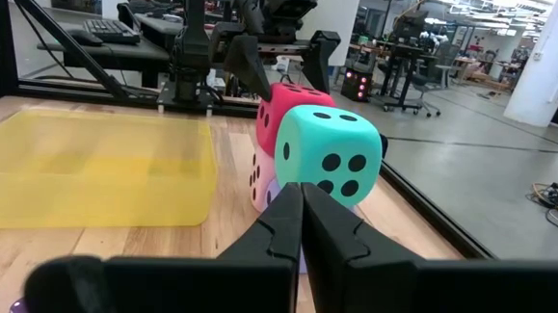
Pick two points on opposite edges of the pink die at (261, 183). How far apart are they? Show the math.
True span: about 7.1 cm
Opposite edges: (257, 209), (266, 153)
Span in pixels = sqrt((266 - 257)^2 + (209 - 153)^2) = 57 px
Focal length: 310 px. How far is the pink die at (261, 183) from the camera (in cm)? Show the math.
Distance = focal length * true span / span in pixels = 310 * 7.1 / 57 = 38.6 cm
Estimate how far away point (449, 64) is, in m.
4.956
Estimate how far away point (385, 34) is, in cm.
475.9
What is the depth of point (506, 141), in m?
3.961
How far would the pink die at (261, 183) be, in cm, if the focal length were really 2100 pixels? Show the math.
Distance = focal length * true span / span in pixels = 2100 * 7.1 / 57 = 261.6 cm
